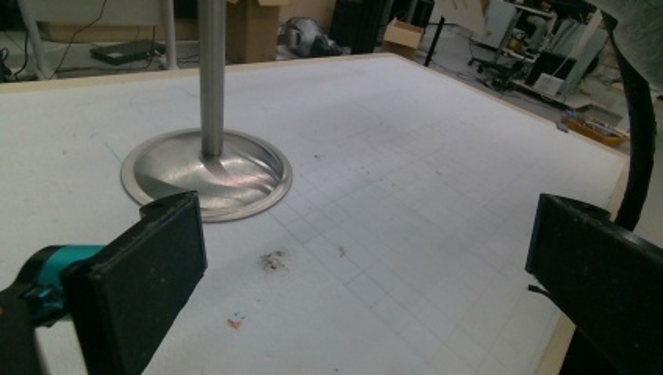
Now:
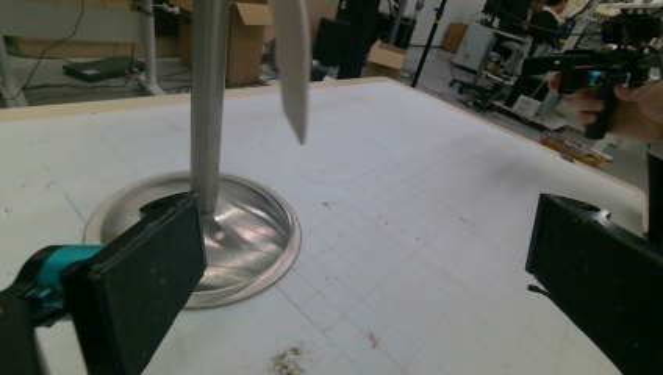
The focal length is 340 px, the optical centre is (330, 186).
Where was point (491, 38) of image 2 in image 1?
[514, 14]
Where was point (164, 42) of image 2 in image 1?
[184, 25]
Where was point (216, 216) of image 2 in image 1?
[222, 161]
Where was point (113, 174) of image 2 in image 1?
[140, 129]
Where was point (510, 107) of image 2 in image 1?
[530, 85]
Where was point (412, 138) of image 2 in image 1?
[405, 106]
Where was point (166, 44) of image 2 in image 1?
[185, 27]
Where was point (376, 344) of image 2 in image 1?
[343, 254]
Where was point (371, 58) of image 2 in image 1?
[387, 37]
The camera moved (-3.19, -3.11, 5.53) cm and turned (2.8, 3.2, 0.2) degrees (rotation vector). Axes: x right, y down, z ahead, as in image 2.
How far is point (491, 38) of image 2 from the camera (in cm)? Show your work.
In image 1: (514, 14)
Lens distortion: small
Corrected for the turn = (514, 14) rotated by (-2.8, -3.2, -0.2) degrees = (486, 38)
Parallax in x = 486 - 491 = -5 px, too small to triangulate
Depth by eye: about 345.4 cm
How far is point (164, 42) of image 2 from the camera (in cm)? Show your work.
In image 1: (184, 25)
Lens distortion: small
Corrected for the turn = (184, 25) rotated by (-2.8, -3.2, -0.2) degrees = (164, 42)
Parallax in x = 164 - 164 = 0 px, too small to triangulate
Depth by eye: about 212.9 cm
